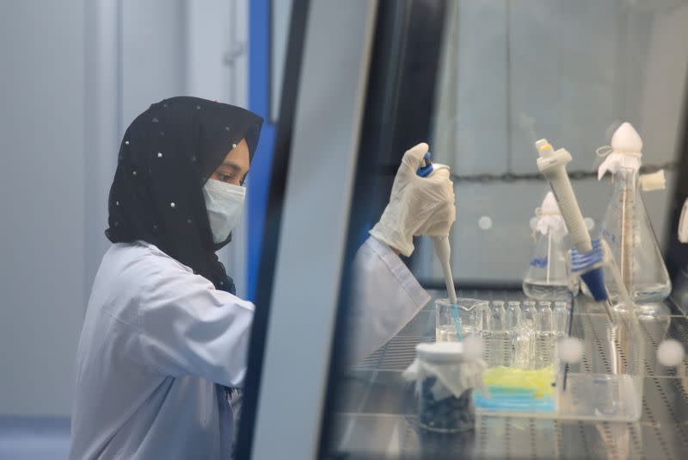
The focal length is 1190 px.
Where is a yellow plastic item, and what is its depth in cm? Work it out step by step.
Position in the image: (520, 380)
Endpoints: (483, 377), (552, 382)
Size in pixels = √((552 − 483)² + (382 − 377)²) = 69 px
Real size ≈ 8.4 cm
Depth = focal length × real size / size in pixels = 1190 × 8.4 / 69 = 144.9 cm
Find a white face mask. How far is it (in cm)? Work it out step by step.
Position in the image: (223, 207)
Endpoints: (221, 242), (223, 182)
Size in pixels = √((223 − 221)² + (242 − 182)²) = 60 px
Real size ≈ 10.3 cm
Depth = focal length × real size / size in pixels = 1190 × 10.3 / 60 = 204.3 cm
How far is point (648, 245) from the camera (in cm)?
205.0
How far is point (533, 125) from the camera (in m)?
2.460
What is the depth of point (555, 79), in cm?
242.0
